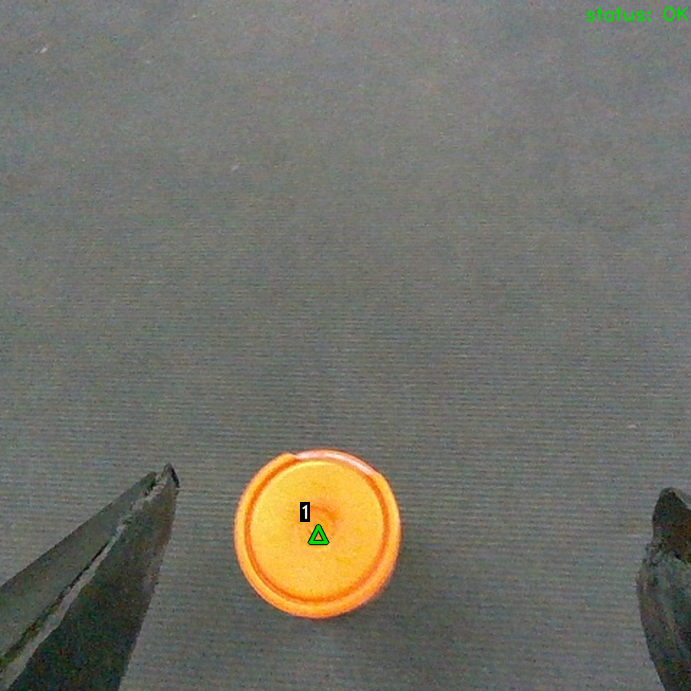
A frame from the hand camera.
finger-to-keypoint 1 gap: 7 cm
